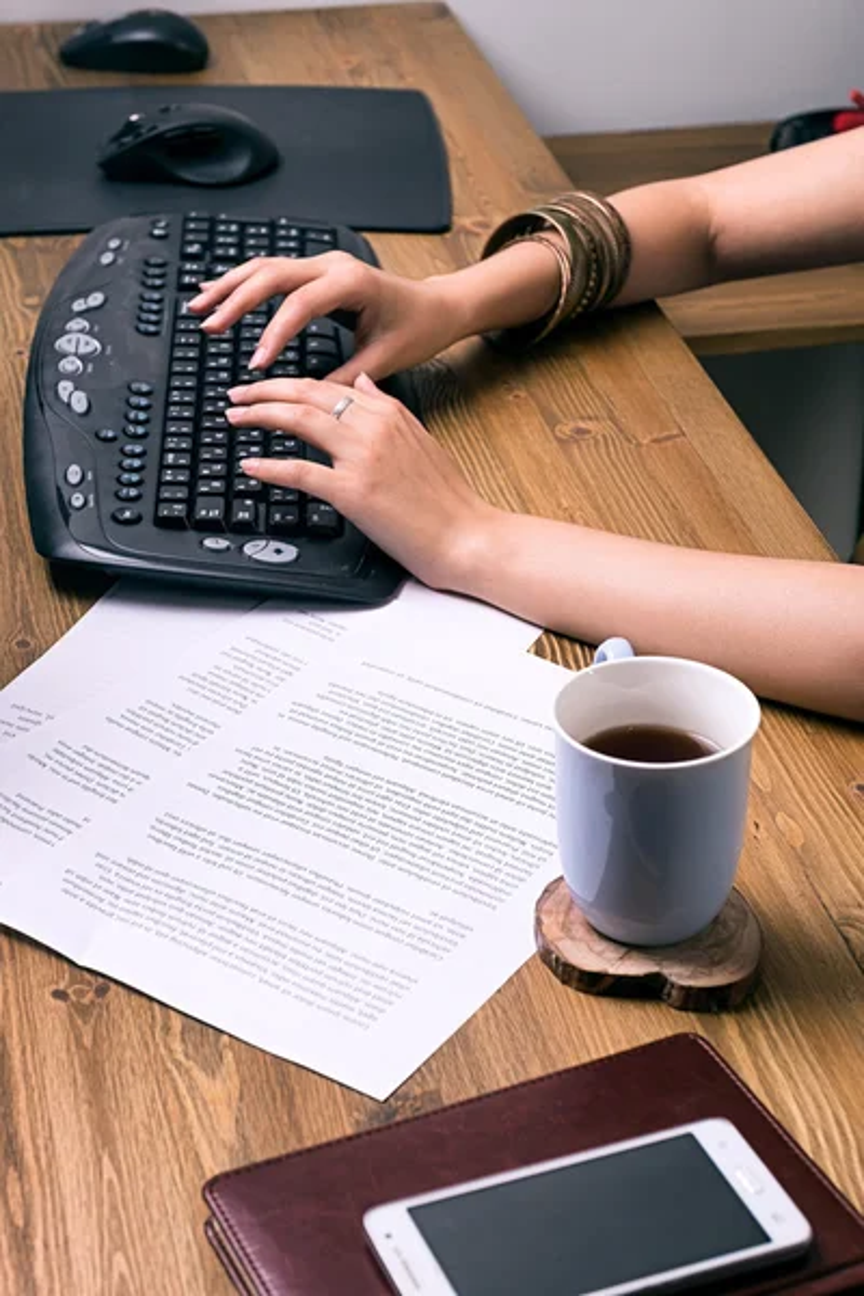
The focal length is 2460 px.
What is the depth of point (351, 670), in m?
1.310
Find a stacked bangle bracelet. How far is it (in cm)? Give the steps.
Position in the image: (575, 255)
Edges: (530, 344), (597, 195)
Size in the image = sqrt((597 - 530)**2 + (344 - 195)**2) = 163 px
Actual size ~ 10.8 cm
Depth = focal length * actual size / size in the image = 2460 * 10.8 / 163 = 163.0 cm
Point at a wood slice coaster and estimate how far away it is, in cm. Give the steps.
Position in the image: (653, 966)
Edges: (536, 942), (759, 970)
Size in the image = sqrt((759 - 536)**2 + (970 - 942)**2) = 225 px
Actual size ~ 10.3 cm
Depth = focal length * actual size / size in the image = 2460 * 10.3 / 225 = 112.6 cm
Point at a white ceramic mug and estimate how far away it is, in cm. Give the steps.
Position in the image: (644, 806)
Edges: (649, 945), (655, 657)
Size in the image = sqrt((655 - 649)**2 + (945 - 657)**2) = 288 px
Actual size ~ 12.9 cm
Depth = focal length * actual size / size in the image = 2460 * 12.9 / 288 = 110.2 cm
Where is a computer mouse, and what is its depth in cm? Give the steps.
Position in the image: (189, 147)
Edges: (102, 147), (275, 145)
Size in the image = sqrt((275 - 102)**2 + (147 - 145)**2) = 173 px
Actual size ~ 12.7 cm
Depth = focal length * actual size / size in the image = 2460 * 12.7 / 173 = 180.6 cm
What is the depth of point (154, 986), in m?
1.131
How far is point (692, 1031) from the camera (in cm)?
111.5
